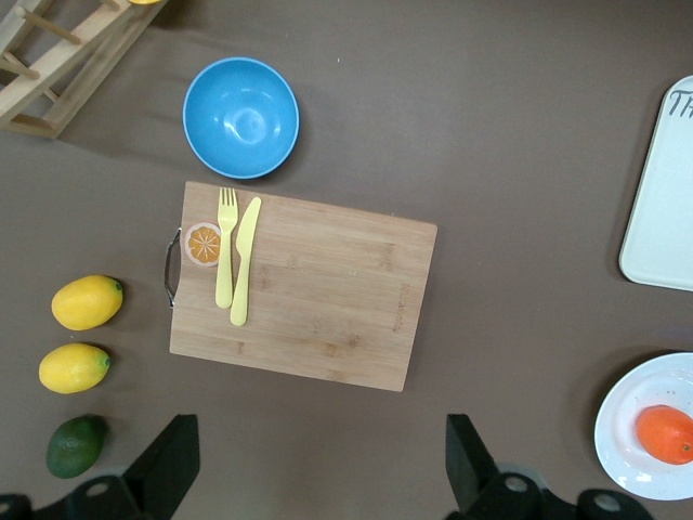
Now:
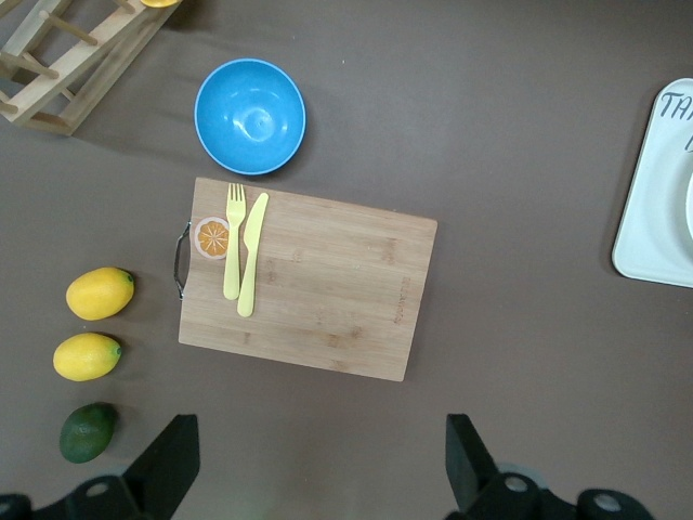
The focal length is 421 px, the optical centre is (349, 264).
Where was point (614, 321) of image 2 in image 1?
[621, 327]
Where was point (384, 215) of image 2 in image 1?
[382, 219]
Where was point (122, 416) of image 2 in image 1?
[112, 429]
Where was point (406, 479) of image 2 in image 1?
[407, 491]
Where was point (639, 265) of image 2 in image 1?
[647, 270]
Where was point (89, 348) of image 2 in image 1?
[76, 359]
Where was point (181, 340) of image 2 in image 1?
[172, 350]
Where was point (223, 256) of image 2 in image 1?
[215, 263]
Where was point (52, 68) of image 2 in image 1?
[33, 68]
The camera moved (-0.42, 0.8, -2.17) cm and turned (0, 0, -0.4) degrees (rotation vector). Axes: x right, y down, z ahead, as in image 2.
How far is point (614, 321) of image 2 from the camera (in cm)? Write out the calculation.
Match in image 1: (621, 327)
Lens distortion: small
Corrected for the turn = (621, 327) rotated by (0, 0, 0.4) degrees = (621, 329)
Parallax in y = 329 - 321 = 8 px, too small to triangulate
Estimated depth ≈ 60.7 cm
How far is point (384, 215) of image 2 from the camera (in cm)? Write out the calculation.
Match in image 1: (382, 219)
Lens distortion: small
Corrected for the turn = (382, 219) rotated by (0, 0, 0.4) degrees = (382, 219)
Parallax in y = 219 - 215 = 4 px, too small to triangulate
Estimated depth ≈ 56.6 cm
